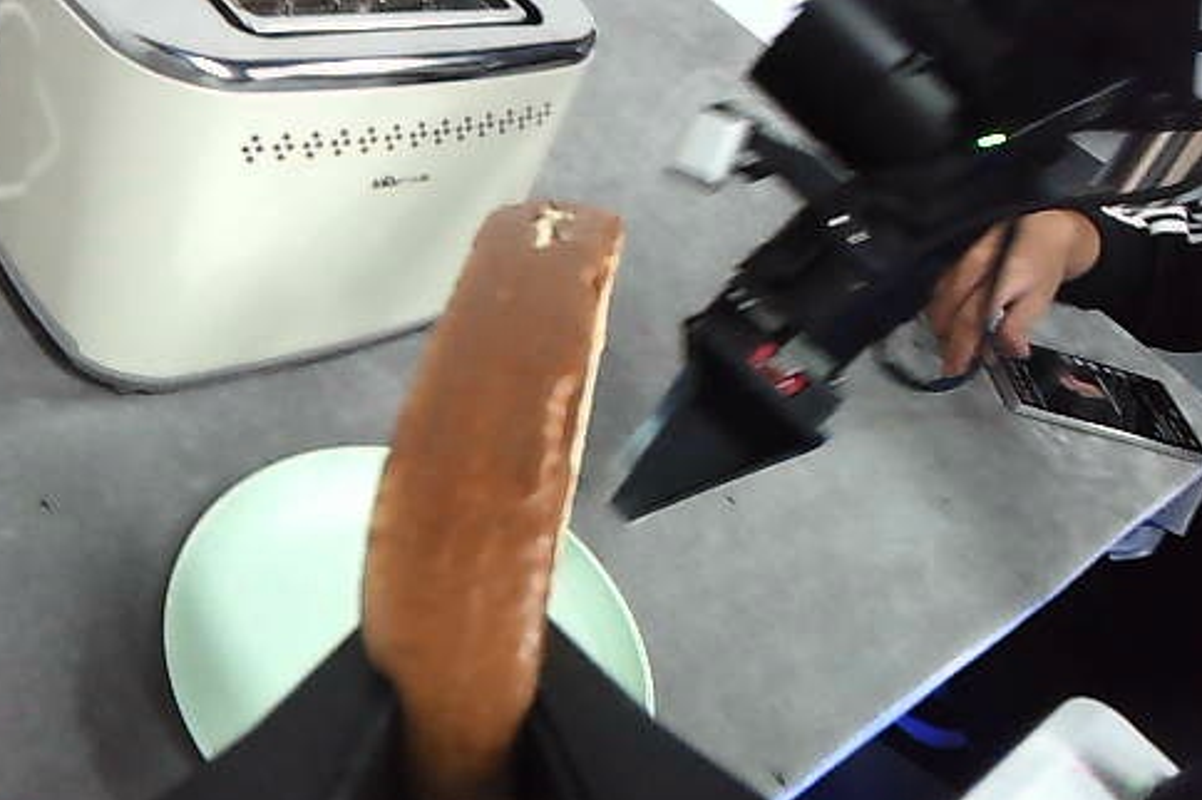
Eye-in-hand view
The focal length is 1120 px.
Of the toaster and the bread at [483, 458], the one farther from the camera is the toaster.
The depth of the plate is 46.3 cm.
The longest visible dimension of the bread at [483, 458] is 6.4 cm.
